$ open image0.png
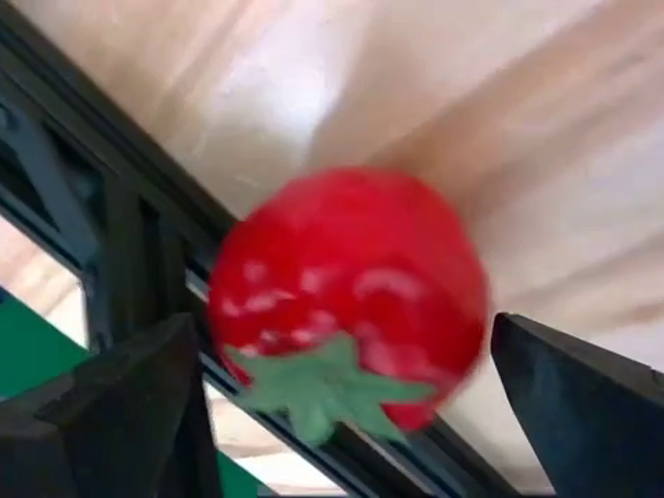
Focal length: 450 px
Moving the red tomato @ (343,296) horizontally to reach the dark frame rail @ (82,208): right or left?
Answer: Left.
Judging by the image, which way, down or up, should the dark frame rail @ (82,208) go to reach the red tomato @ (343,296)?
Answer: Down.
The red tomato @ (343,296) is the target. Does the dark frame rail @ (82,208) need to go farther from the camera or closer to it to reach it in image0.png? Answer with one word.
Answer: Closer.
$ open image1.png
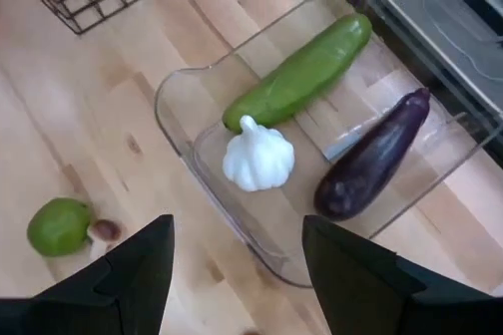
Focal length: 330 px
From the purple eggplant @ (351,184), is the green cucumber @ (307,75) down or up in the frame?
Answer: Up.
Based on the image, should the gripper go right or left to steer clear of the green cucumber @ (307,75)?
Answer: Left.
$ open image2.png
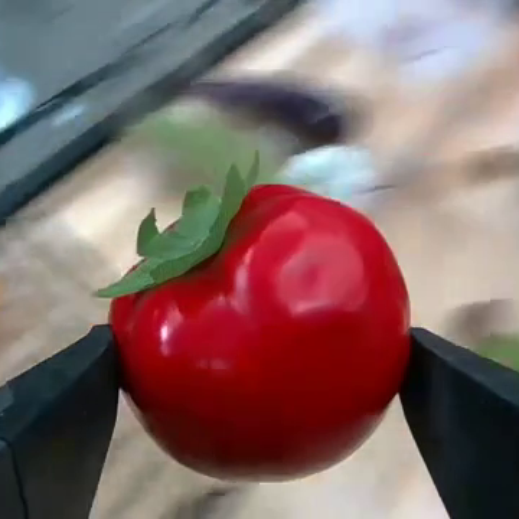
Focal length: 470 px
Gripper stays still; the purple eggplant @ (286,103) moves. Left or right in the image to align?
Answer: Left.
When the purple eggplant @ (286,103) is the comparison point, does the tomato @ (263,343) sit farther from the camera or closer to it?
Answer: Closer.
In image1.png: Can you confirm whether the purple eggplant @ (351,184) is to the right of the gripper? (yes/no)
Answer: Yes.
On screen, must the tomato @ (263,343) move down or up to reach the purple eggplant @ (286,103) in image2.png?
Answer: Up.
